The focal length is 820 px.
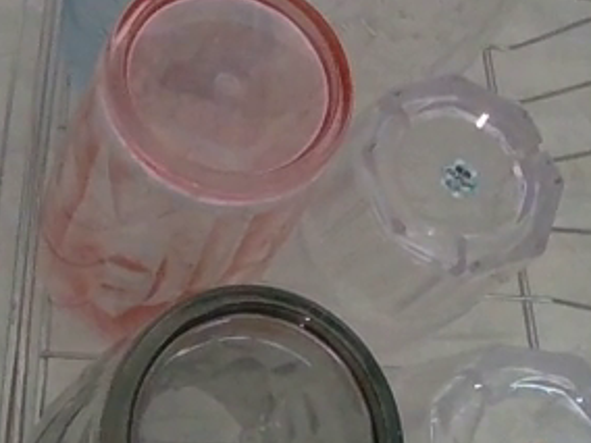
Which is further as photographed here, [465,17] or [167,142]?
[465,17]

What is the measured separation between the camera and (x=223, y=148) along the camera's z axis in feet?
0.60

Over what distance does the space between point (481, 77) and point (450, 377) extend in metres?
0.22

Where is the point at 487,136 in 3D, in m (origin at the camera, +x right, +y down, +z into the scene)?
(0.061, -0.028, 0.268)

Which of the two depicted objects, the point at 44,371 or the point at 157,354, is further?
the point at 44,371

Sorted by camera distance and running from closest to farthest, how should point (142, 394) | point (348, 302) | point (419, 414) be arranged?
point (142, 394) < point (419, 414) < point (348, 302)

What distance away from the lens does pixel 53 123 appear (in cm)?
34.0

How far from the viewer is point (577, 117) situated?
429 mm

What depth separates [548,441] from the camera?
9.48 inches

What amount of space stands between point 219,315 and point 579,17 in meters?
0.36

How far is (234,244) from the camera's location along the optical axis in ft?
0.66

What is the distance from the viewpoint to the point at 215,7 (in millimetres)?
192

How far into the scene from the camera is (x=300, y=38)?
197mm

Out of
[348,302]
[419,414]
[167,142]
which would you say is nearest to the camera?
[167,142]

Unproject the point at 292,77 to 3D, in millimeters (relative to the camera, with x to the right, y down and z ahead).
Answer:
(-1, -34, 194)

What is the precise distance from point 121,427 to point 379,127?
0.13 metres

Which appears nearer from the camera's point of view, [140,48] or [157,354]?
[157,354]

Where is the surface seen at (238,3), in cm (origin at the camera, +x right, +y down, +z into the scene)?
(-1.4, -5.3, 19.4)

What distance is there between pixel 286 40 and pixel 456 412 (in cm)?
11.0

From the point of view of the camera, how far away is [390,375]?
0.34m

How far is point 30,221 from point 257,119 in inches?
6.65

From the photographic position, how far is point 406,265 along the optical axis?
25.5 centimetres
